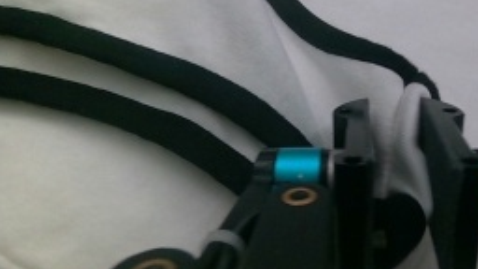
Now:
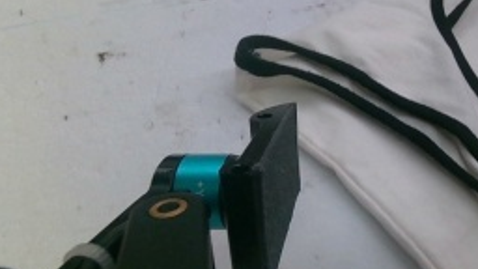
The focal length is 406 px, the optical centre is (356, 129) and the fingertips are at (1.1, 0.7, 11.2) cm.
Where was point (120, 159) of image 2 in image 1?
out of view
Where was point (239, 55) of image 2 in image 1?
out of view
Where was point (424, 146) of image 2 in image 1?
[187, 154]
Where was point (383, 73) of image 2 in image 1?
[98, 6]
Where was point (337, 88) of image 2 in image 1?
out of view
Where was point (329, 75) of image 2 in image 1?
out of view
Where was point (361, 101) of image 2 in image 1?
[49, 89]
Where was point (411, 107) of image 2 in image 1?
[163, 73]
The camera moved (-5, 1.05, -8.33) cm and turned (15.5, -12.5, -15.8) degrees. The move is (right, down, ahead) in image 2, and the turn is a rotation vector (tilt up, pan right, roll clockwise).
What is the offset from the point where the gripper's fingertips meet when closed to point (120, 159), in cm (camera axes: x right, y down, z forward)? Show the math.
In image 1: out of view, so can't triangulate
Depth by eye ≈ 16.6 cm
Right of the camera ≈ -9.8 cm
Down from the camera ≈ 1.3 cm
From the fingertips = (right, down, depth) − fingertips = (-9.8, 1.3, 16.6) − (1.1, 0.7, 11.2) = (-10.9, 0.6, 5.4) cm
Would the fingertips close on that exact spot? no
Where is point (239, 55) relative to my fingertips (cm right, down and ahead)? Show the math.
In image 1: out of view, so can't triangulate
Depth by eye ≈ 20.8 cm
Right of the camera = (x − centre x) × depth ÷ focal length = (239 − 356) × 20.8 ÷ 406 = -6.0 cm
Down from the camera = (y − centre y) × depth ÷ focal length = (55 − 129) × 20.8 ÷ 406 = -3.8 cm
From the fingertips = (right, down, depth) − fingertips = (-6.0, -3.8, 20.8) − (1.1, 0.7, 11.2) = (-7.1, -4.5, 9.6) cm
Would the fingertips close on that exact spot? no
